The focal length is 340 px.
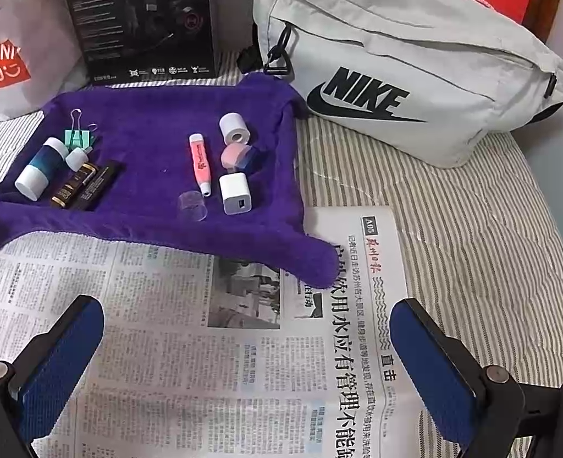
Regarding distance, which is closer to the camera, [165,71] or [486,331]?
[486,331]

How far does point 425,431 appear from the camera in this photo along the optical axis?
22.4 cm

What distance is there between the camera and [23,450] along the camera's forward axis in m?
0.040

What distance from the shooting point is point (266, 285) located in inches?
11.57

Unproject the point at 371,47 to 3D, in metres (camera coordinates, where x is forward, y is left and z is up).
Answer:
(0.318, -0.102, 0.192)

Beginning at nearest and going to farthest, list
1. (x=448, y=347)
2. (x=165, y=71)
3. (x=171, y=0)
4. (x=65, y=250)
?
(x=448, y=347) → (x=65, y=250) → (x=171, y=0) → (x=165, y=71)

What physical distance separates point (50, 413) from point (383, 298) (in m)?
0.269

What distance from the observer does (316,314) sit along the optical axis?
28.0cm

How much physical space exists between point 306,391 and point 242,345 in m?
0.064

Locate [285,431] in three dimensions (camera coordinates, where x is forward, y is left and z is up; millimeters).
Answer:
(222, -6, -152)

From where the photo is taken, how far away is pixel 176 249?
307mm

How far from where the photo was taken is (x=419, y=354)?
9.0 centimetres

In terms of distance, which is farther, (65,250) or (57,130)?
(57,130)

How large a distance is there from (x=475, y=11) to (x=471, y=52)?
0.064 m

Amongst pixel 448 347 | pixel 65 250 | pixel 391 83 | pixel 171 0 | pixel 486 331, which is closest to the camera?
pixel 448 347

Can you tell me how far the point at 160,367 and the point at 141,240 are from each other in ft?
0.392

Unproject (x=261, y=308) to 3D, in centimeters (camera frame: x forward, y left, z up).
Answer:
(28.2, 1.6, -6.8)

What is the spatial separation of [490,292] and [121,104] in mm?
496

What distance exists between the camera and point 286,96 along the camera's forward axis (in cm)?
37.3

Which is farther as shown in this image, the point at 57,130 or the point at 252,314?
the point at 57,130

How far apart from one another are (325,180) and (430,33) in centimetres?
20.4

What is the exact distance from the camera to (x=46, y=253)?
292mm

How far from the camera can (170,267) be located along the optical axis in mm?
297
